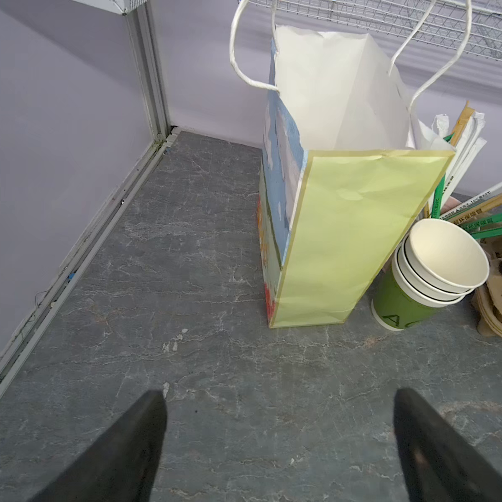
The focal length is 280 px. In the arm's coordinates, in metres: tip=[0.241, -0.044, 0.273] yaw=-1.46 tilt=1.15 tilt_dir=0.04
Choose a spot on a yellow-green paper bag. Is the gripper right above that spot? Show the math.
Yellow-green paper bag: pixel (345, 226)
Where the gripper would land: (237, 466)
Error right in the picture ≈ 0.073 m
Error up in the picture ≈ 0.143 m
Picture right, in the arm's axes = (cos(yaw), sin(yaw)) = (cos(-1.46), sin(-1.46)) = (0.111, -0.994)
Picture up, in the arm's axes = (-sin(yaw), cos(yaw)) = (0.994, 0.111)
Move = error right × picture right + error up × picture up = 0.073 × (0.111, -0.994) + 0.143 × (0.994, 0.111) = (0.150, -0.057) m
Goal = tip + move = (0.241, -0.044) + (0.150, -0.057) = (0.391, -0.101) m
Distance to move = √(0.150² + (-0.057)²) = 0.160 m
Lined up (within 0.02 m)? 0.160 ≥ 0.02, so no
